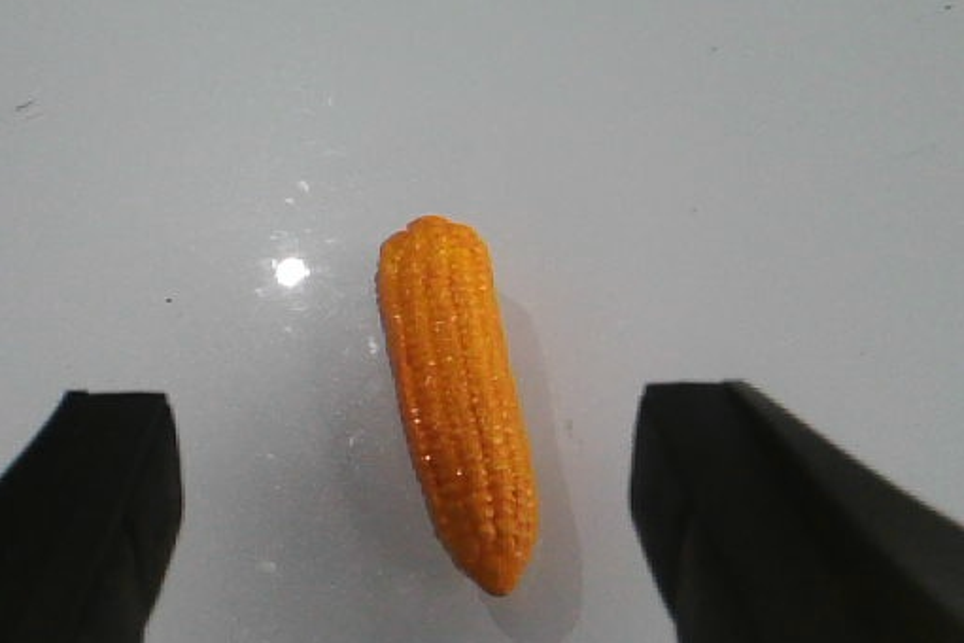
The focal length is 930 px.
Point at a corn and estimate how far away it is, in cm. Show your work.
Pixel: (460, 411)
Edge pixels: (420, 217), (498, 595)
Apparent span = sqrt((498 - 420)^2 + (595 - 217)^2) = 386 px
True span: about 13.7 cm
Distance from the camera = focal length * true span / apparent span = 930 * 13.7 / 386 = 33.0 cm
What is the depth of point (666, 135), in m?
0.407
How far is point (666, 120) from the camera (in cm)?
41.1
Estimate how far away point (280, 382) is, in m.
0.384
